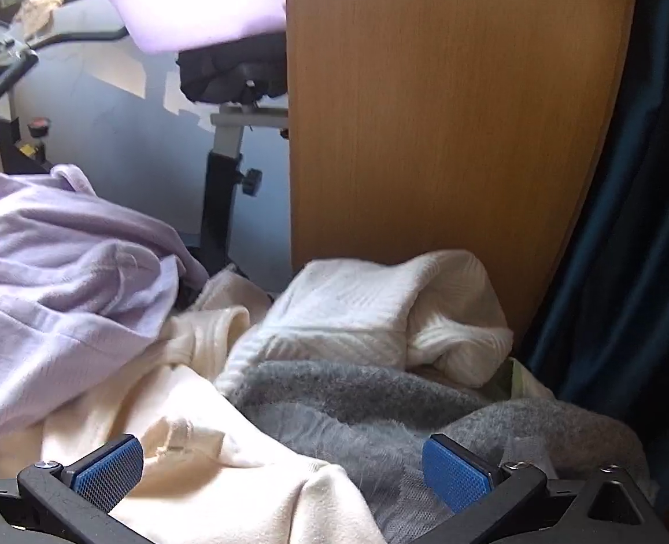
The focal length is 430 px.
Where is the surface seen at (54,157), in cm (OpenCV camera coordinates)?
(-88.1, -40.6, 115.1)

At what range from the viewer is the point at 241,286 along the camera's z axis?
43.1 cm

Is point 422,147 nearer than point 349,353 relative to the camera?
No

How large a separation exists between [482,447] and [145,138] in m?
1.200

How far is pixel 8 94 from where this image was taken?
70.7cm

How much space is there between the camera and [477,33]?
1.053 ft

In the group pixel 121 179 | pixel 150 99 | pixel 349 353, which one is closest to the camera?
pixel 349 353

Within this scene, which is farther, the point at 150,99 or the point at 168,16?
the point at 150,99

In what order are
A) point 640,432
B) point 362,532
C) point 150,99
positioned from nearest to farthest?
point 362,532
point 640,432
point 150,99

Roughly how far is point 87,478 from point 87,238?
359 mm

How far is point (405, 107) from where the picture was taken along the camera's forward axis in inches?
15.02

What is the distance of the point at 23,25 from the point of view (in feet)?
2.758

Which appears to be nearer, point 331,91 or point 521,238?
point 331,91

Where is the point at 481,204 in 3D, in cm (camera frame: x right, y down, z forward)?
(15.2, -7.2, 42.7)

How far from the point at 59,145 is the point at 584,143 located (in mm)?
1372

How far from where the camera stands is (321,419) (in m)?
0.192

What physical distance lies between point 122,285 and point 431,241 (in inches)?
12.44

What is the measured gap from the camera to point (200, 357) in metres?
0.295

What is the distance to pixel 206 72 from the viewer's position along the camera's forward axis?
2.089 ft

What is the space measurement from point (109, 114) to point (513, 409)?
125.4 centimetres

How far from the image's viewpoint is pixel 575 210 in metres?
0.407

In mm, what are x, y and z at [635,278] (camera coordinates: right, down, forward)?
(352, -6, 414)

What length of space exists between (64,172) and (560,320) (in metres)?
0.620
